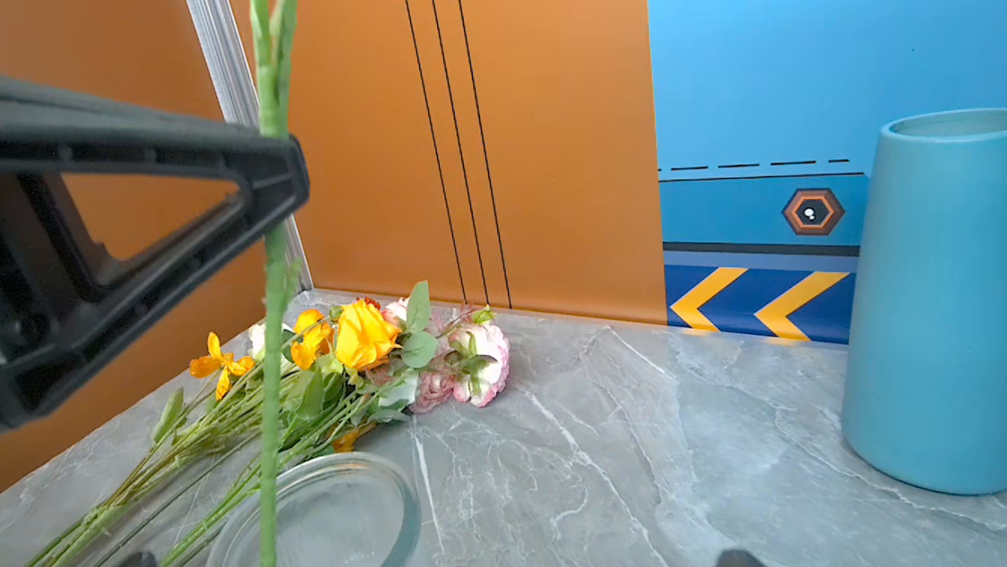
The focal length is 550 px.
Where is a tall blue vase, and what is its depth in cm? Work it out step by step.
Position in the image: (951, 279)
Opposite edges: (934, 490), (962, 111)
Size in the image = √((962 - 934)² + (490 - 111)²) = 380 px
Real size ≈ 22.2 cm
Distance = focal length · real size / size in the image = 550 · 22.2 / 380 = 32.1 cm
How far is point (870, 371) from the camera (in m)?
0.36
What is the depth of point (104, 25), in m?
0.72
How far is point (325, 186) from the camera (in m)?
0.87
